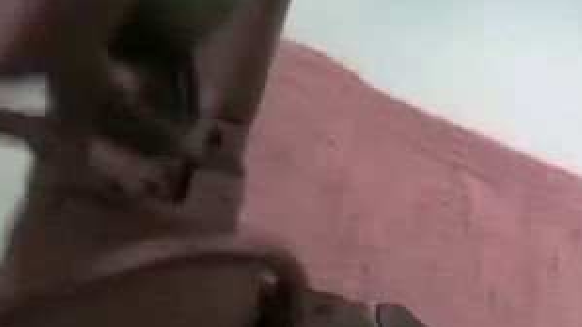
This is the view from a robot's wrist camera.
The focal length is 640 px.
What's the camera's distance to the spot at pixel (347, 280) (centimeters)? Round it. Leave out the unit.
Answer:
28
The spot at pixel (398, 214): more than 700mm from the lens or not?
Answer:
no
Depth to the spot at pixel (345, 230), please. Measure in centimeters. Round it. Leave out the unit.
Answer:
29
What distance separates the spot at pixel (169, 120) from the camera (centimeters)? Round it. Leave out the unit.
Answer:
14
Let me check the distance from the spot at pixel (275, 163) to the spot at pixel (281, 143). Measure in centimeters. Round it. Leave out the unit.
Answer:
1
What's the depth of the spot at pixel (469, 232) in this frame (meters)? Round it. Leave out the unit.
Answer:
0.31
